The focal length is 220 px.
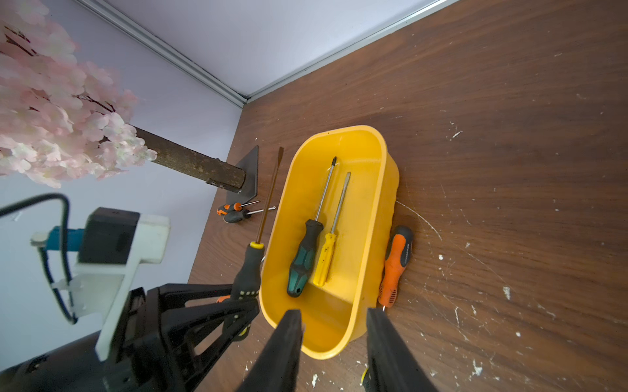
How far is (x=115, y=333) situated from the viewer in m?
0.156

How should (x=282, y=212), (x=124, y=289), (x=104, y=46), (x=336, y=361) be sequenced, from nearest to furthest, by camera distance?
(x=124, y=289)
(x=336, y=361)
(x=282, y=212)
(x=104, y=46)

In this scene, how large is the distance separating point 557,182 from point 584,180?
0.051ft

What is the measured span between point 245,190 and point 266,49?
325 mm

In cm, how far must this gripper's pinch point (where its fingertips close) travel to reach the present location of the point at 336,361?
22.9

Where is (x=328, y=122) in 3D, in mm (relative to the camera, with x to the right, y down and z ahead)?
(10, -138, 433)

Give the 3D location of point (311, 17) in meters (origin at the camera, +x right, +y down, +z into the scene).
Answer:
(-0.025, -0.322, 0.422)

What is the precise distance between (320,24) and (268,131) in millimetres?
261

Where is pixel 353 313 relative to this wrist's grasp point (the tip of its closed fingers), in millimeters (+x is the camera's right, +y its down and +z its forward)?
(27, 51, 110)

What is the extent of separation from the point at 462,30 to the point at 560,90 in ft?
0.495

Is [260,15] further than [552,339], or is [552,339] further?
[260,15]

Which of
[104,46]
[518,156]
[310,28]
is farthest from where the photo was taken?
[104,46]

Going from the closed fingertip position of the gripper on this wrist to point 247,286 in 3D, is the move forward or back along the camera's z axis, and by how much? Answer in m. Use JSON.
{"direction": "forward", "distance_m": 0.126}

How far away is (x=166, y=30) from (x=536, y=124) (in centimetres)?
78.1

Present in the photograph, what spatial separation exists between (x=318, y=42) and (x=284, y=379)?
542mm

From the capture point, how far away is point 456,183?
247 millimetres

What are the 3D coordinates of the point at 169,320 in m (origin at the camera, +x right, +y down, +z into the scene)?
(-0.119, 0.089, 0.168)

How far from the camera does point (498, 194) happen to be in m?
0.219

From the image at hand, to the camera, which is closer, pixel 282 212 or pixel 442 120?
pixel 442 120

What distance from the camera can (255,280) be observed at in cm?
22.7

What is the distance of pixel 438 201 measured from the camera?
0.829 feet

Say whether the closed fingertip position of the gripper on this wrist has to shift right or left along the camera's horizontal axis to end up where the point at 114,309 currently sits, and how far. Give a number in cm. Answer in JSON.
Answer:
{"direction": "left", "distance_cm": 14.5}

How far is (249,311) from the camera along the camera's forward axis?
22.0 cm

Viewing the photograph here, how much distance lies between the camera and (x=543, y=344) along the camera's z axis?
171 millimetres

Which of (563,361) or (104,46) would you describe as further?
(104,46)

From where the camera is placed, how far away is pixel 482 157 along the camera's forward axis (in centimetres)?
23.7

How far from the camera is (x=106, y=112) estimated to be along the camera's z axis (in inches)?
14.02
